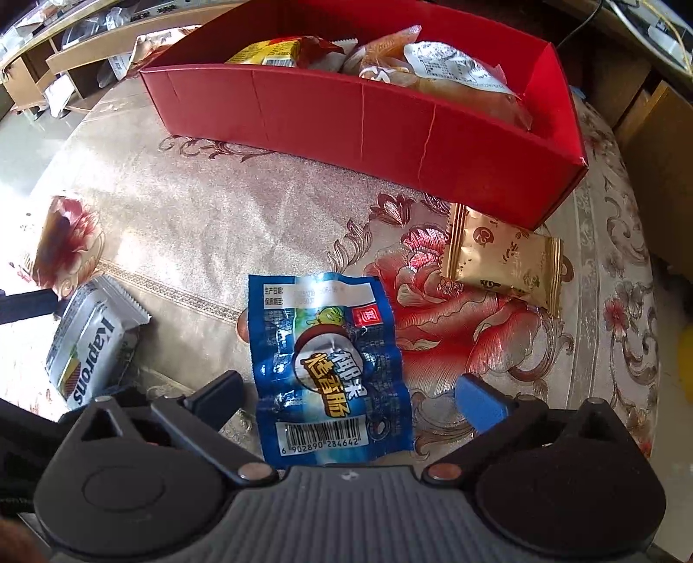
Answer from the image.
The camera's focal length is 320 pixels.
The gold packet near <502, 260> is how far from the camera? Roughly is fine.

It's 159 mm away.

What's the camera depth reading for the spot at <169, 184>? Roughly is fine.

The spot at <169, 184> sits about 187 mm away.

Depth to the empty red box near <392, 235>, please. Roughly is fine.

I can't answer that: there isn't an empty red box in the photo.

Okay, the blue packet near <331, 373> versus the spot at <147, 88>: which one's closer to the camera?

The blue packet near <331, 373>, by the look of it.

